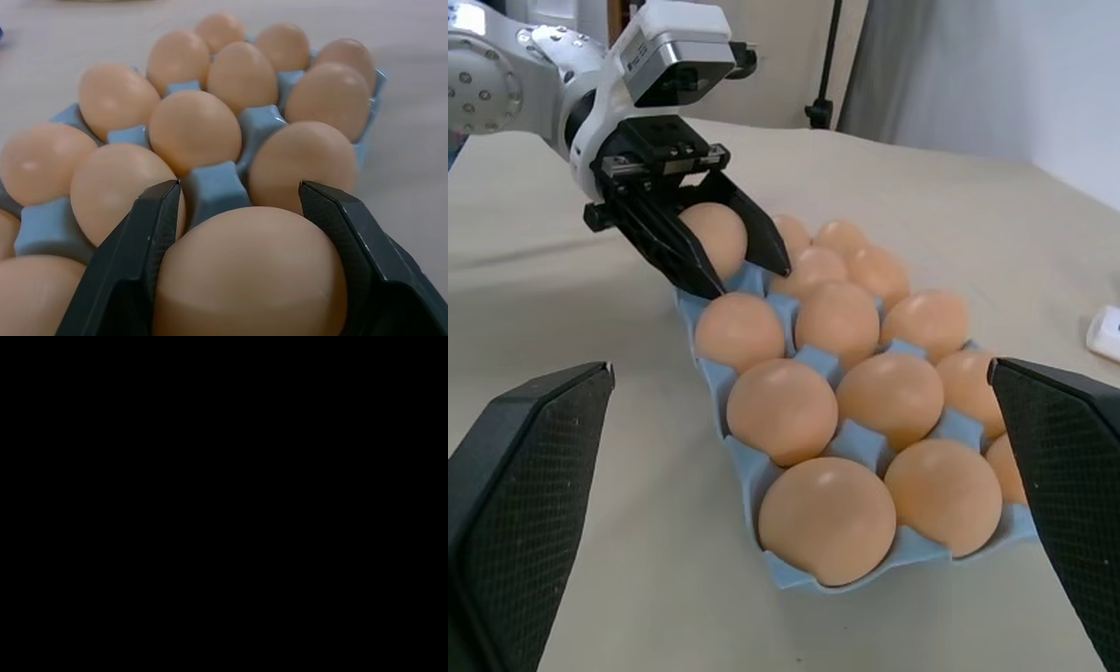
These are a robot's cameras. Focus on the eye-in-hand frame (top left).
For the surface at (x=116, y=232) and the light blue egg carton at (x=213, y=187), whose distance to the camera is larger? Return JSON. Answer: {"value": "light blue egg carton at (x=213, y=187)"}
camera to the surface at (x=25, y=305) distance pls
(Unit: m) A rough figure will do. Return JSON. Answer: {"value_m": 0.07}
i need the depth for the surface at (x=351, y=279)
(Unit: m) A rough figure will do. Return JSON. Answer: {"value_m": 0.07}
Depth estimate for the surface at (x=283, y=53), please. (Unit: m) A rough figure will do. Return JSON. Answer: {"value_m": 0.18}
